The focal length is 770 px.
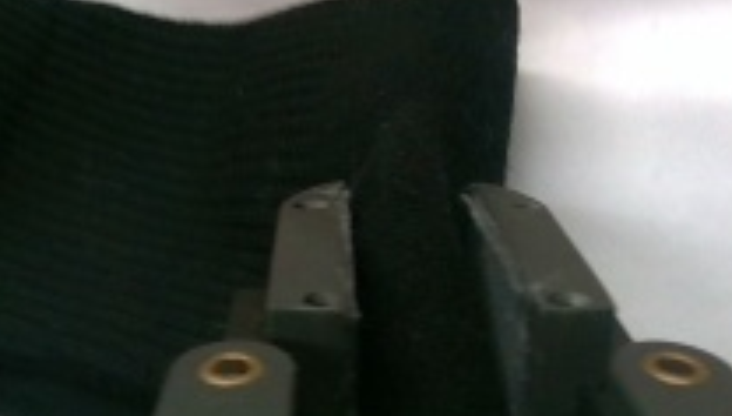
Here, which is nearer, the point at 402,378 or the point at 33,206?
the point at 402,378

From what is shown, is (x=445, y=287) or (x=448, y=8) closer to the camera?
(x=445, y=287)

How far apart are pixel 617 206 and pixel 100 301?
0.082 metres

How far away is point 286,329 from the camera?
74 mm

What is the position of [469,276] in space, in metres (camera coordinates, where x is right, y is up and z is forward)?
(0.012, -0.008, 0.091)

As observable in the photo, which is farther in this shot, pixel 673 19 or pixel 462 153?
pixel 673 19

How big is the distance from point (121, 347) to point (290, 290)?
46 millimetres

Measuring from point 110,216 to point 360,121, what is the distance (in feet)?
0.159

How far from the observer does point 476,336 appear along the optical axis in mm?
86

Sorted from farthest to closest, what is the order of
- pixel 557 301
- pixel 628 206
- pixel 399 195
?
pixel 628 206
pixel 399 195
pixel 557 301

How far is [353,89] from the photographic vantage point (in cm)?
11.6

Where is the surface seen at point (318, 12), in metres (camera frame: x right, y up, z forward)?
(-0.008, 0.034, 0.134)

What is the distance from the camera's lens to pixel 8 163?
0.138 metres

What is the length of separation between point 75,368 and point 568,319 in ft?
0.248

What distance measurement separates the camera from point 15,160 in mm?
138

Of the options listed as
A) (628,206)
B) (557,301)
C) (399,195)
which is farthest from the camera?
(628,206)

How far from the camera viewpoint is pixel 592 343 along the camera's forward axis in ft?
0.231

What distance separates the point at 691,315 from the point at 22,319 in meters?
0.099

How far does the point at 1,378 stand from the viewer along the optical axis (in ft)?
0.405

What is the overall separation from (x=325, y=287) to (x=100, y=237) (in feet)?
0.207

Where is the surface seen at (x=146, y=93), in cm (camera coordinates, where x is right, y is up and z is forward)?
(-4.2, 2.2, 14.6)

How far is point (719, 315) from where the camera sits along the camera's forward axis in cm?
10.7

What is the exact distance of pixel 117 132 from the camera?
141 mm
